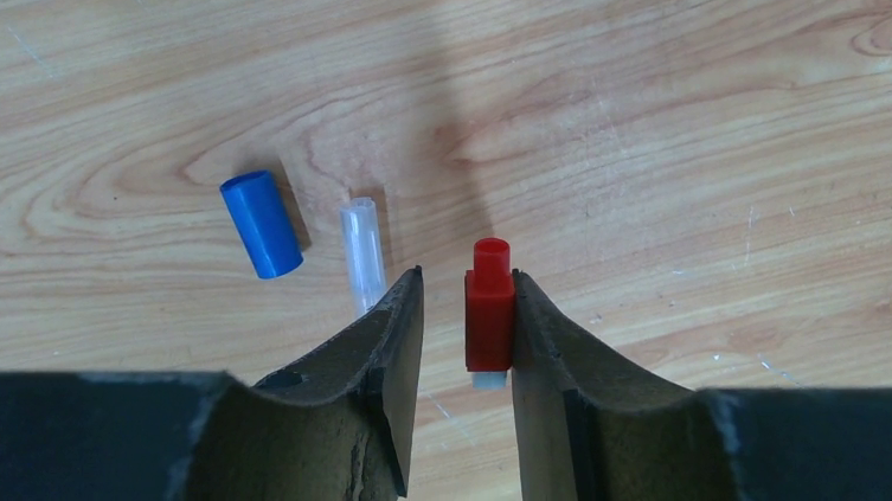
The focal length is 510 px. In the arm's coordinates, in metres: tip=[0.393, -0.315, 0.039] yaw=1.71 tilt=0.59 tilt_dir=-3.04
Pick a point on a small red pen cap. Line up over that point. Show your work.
Small red pen cap: at (489, 284)
Spot straight below the gripper: (467, 281)
Offset right in the image ≈ 0.004 m
Offset up in the image ≈ 0.008 m
Image right, in the arm's axes = (cos(yaw), sin(yaw)) = (cos(1.71), sin(1.71)) = (-0.139, 0.990)
Image up, in the arm's axes = (-sin(yaw), cos(yaw)) = (-0.990, -0.139)
Move = offset right * image right + offset up * image up = 0.004 * (-0.139, 0.990) + 0.008 * (-0.990, -0.139) = (-0.008, 0.003) m
Target = tip + move = (0.393, -0.315) + (-0.008, 0.003) = (0.385, -0.312) m
Length of the move = sqrt((-0.008)^2 + 0.003^2) = 0.009 m
Lined up before the move (within 0.02 m)? 0.009 < 0.02, so yes
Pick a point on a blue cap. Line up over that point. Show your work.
Blue cap: at (251, 198)
Spot straight below the gripper: (467, 281)
Offset right in the image ≈ -0.064 m
Offset up in the image ≈ 0.022 m
Image right, in the arm's axes = (cos(yaw), sin(yaw)) = (cos(1.71), sin(1.71)) = (-0.139, 0.990)
Image up, in the arm's axes = (-sin(yaw), cos(yaw)) = (-0.990, -0.139)
Move = offset right * image right + offset up * image up = -0.064 * (-0.139, 0.990) + 0.022 * (-0.990, -0.139) = (-0.013, -0.066) m
Target = tip + move = (0.393, -0.315) + (-0.013, -0.066) = (0.380, -0.381) m
Length of the move = sqrt((-0.013)^2 + (-0.066)^2) = 0.067 m
Lined up before the move (within 0.02 m)? 0.067 >= 0.02, so no
